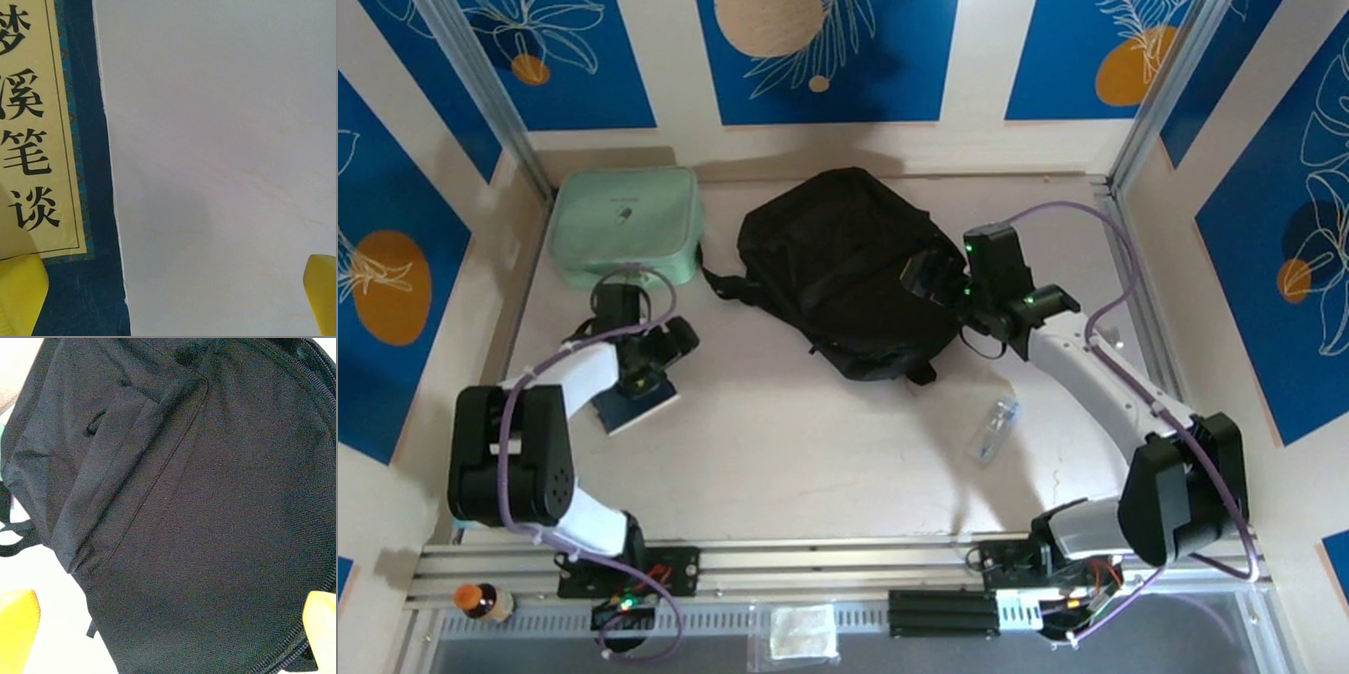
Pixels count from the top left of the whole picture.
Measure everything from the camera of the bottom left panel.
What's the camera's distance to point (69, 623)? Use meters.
approximately 0.365 meters
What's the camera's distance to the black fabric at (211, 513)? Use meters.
approximately 0.208 meters
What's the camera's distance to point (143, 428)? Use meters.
approximately 0.237 meters
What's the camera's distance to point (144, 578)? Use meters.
approximately 0.235 meters
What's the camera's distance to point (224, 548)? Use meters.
approximately 0.193 meters
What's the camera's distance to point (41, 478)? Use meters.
approximately 0.324 meters
